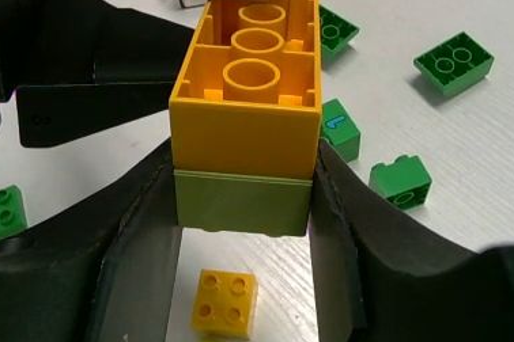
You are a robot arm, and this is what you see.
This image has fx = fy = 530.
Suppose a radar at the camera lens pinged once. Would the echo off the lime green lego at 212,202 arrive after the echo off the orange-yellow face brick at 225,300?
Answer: no
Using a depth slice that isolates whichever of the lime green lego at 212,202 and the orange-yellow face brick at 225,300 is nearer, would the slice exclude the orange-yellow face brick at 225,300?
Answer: yes
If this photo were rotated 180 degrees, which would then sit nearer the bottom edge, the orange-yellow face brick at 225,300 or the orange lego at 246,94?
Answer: the orange lego
